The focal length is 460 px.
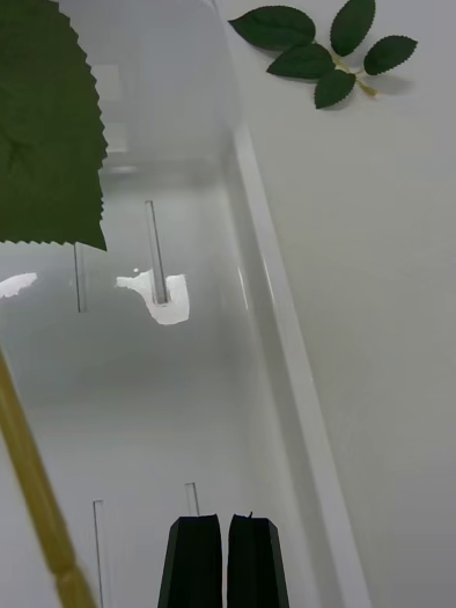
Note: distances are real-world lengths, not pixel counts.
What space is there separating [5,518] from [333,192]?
0.290 metres

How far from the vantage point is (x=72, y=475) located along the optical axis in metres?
0.233

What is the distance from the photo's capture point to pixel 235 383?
0.267 metres

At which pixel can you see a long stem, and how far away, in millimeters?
(10, 454), 232 millimeters

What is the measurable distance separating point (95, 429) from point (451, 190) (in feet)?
1.022

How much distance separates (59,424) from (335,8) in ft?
1.412

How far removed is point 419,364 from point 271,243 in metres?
0.125

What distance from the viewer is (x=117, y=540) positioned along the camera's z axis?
0.224m

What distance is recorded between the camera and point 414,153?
1.192 ft

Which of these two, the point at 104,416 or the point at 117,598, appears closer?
the point at 117,598

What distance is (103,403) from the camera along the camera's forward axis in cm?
25.0

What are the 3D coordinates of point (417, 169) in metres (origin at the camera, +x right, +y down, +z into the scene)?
(0.149, -0.106, 0.356)

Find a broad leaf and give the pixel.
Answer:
(21, 131)

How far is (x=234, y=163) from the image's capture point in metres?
0.296

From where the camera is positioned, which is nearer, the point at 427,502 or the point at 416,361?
the point at 427,502

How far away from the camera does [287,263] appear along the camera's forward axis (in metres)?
0.309

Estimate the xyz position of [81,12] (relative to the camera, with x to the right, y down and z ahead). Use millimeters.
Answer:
(-72, -143, 219)

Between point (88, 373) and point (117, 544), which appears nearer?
point (117, 544)

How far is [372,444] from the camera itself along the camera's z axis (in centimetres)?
26.8
